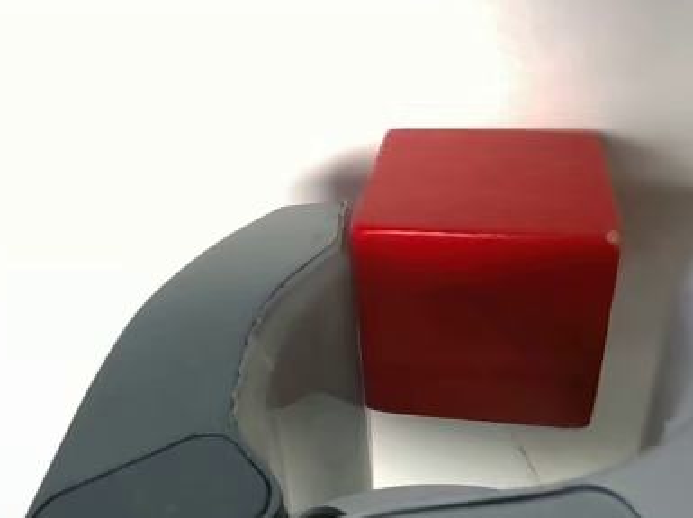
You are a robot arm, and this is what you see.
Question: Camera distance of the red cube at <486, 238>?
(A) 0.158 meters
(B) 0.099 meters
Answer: B

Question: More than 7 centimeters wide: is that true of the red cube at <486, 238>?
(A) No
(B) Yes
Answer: A

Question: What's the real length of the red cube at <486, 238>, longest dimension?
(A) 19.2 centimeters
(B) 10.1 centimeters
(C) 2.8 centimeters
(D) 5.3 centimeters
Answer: D

